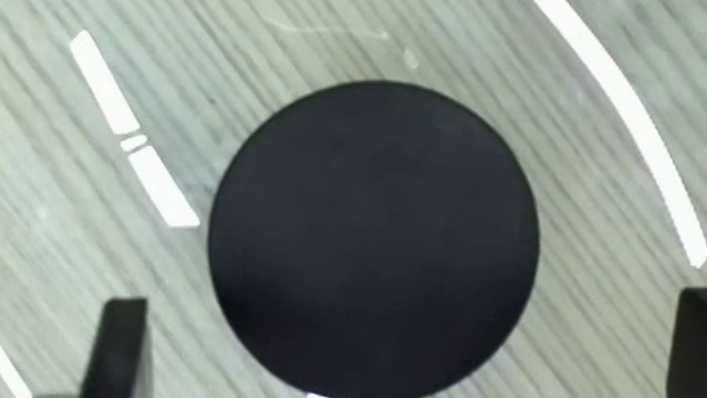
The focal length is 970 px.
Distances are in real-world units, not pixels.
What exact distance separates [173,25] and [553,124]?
94 mm

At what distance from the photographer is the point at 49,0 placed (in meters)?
0.227

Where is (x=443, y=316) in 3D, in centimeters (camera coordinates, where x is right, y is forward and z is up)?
(1.5, 17.2, -2.1)

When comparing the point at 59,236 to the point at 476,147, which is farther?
the point at 59,236

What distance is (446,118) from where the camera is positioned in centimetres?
16.9

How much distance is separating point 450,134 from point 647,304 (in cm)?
10.0

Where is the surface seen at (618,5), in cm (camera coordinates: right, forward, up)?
(6.1, 23.6, 4.5)

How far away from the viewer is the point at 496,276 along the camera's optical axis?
0.564 feet

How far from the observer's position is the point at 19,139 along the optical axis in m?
0.230

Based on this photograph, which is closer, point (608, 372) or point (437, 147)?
point (437, 147)

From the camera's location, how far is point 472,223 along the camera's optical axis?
0.560 ft

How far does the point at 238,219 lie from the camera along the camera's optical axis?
16.9 centimetres

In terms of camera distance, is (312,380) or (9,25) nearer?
(312,380)

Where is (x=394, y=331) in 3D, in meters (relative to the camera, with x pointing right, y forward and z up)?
(0.007, 0.172, -0.023)

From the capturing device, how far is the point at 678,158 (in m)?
0.241

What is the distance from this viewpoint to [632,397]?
0.247m

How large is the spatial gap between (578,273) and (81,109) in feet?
0.417

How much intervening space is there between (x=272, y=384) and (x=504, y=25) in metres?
0.103

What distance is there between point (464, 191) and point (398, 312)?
2.4 cm

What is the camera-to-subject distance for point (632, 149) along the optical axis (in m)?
0.240

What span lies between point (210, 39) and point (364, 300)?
0.293 ft
